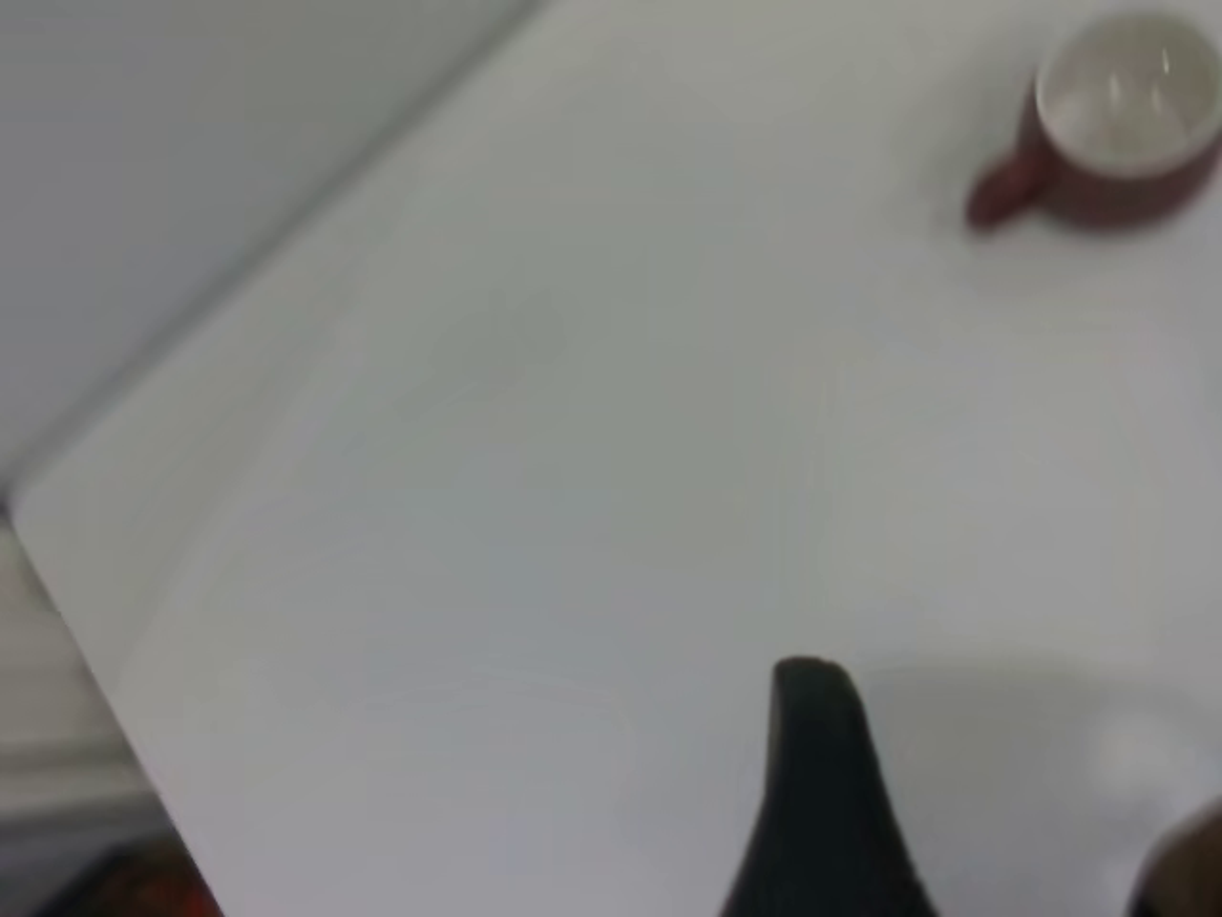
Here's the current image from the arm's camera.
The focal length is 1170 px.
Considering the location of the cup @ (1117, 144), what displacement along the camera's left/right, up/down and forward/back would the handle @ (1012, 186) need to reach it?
Right by 1.7 inches, up by 0.6 inches, back by 0.7 inches
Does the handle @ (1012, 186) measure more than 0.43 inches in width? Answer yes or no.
Yes
